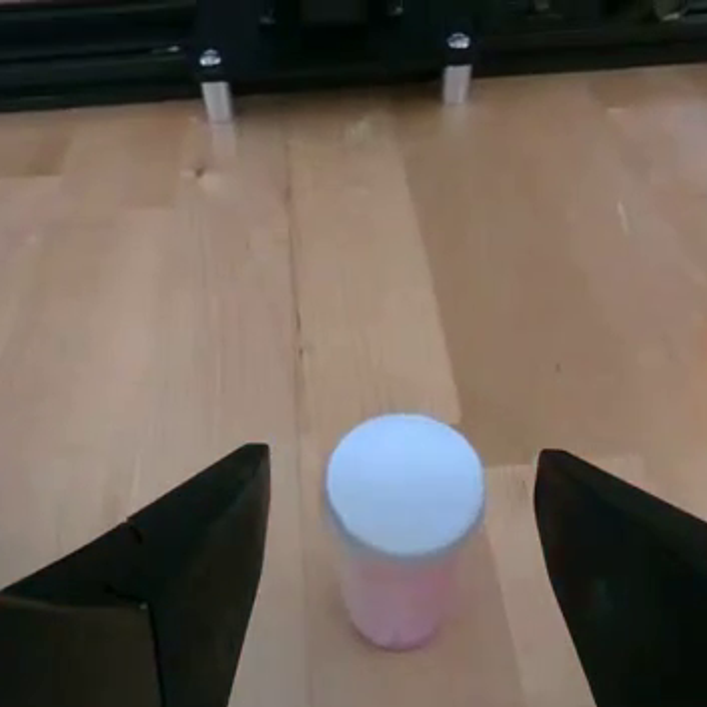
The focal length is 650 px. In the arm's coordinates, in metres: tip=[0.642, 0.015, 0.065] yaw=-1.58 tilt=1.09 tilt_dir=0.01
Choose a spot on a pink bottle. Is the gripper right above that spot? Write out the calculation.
Pink bottle: pixel (405, 469)
Spot straight below the gripper: (406, 485)
Offset right in the image ~ 0.000 m
Offset up in the image ~ 0.003 m
Image right, in the arm's axes = (cos(yaw), sin(yaw)) = (cos(-1.58), sin(-1.58)) = (-0.009, -1.000)
Image up, in the arm's axes = (-sin(yaw), cos(yaw)) = (1.000, -0.009)
Move = offset right * image right + offset up * image up = 0.000 * (-0.009, -1.000) + 0.003 * (1.000, -0.009) = (0.003, 0.000) m
Target = tip + move = (0.642, 0.015) + (0.003, 0.000) = (0.645, 0.015) m
Distance to move = sqrt(0.003**2 + 0.000**2) = 0.003 m
Lined up (within 0.02 m)? 0.003 < 0.02, so yes
